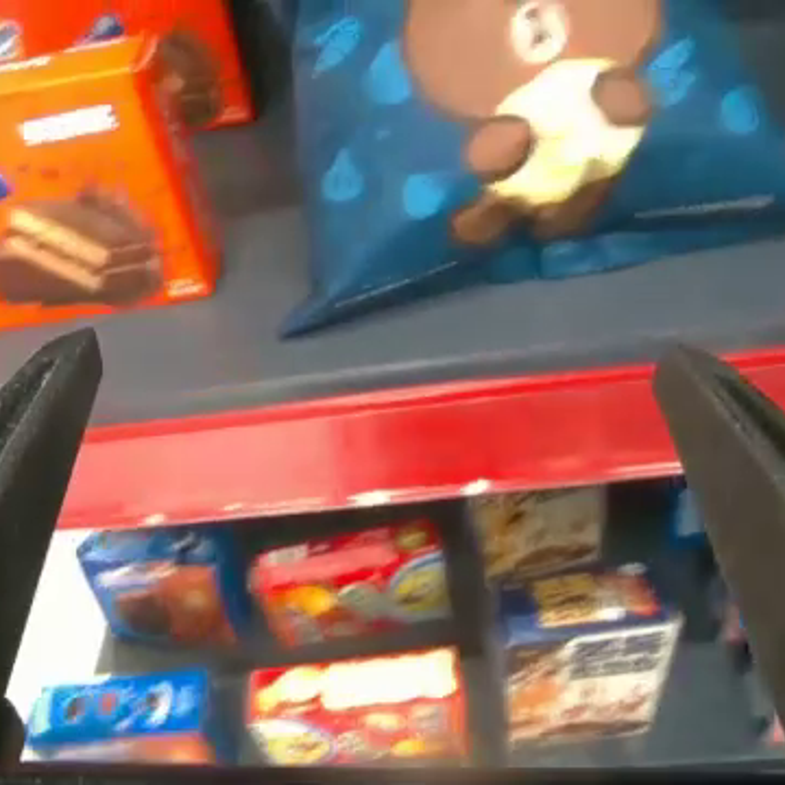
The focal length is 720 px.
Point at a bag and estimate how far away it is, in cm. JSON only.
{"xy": [541, 140], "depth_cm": 23.2}
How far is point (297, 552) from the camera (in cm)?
61.9
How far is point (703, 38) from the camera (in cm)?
23.5
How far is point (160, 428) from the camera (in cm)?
27.0
